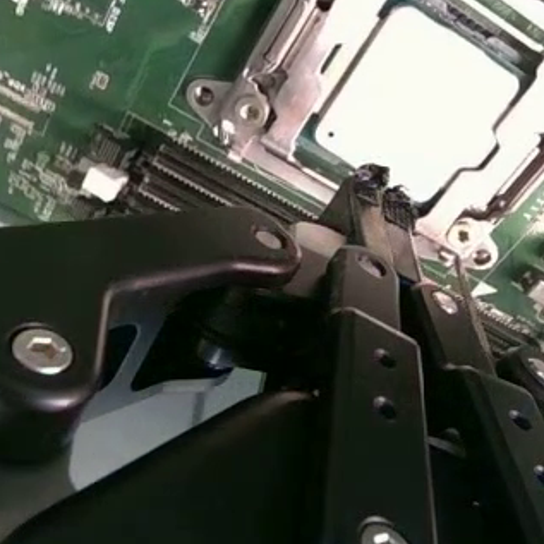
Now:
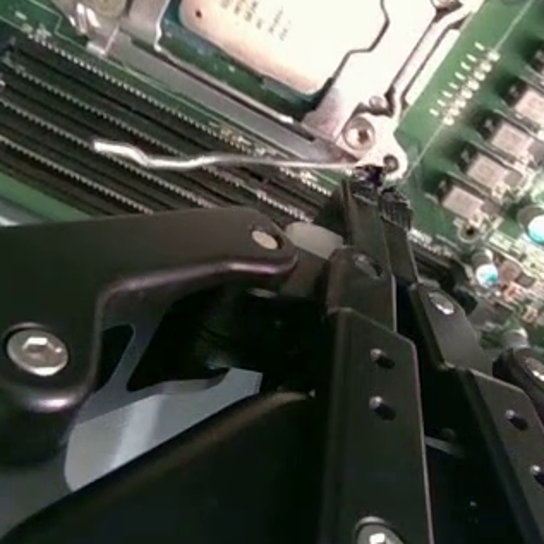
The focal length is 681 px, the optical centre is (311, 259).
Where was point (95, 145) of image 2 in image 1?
hidden
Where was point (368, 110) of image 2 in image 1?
[470, 215]
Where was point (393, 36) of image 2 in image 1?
[501, 158]
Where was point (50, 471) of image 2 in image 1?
on the gripper
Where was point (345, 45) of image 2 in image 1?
[457, 163]
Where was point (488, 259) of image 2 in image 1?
out of view
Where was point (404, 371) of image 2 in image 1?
on the gripper
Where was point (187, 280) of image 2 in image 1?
on the gripper
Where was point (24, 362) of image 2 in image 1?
on the gripper
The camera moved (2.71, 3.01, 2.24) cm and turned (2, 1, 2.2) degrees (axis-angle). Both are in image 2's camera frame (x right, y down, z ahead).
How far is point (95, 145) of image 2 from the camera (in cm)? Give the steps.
Same point in image 1: hidden, so can't triangulate
Depth by eye ~ 17.9 cm
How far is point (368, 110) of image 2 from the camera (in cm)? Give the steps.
Same point in image 1: (470, 215)
Lens distortion: small
Corrected for the turn = (470, 215) rotated by (-2, -1, -2.2) degrees = (456, 233)
Parallax in y = 233 - 110 = 123 px
Pixels from centre = 233 - 259 = -26 px
Depth = (focal length * move down - pixels from centre * move ahead) / parallax = (681 * 3.01 - (-26) * 2.24) / 123 = (2049.81 - (-58.24)) / 123 = 2108.05 / 123 = 17.1 cm
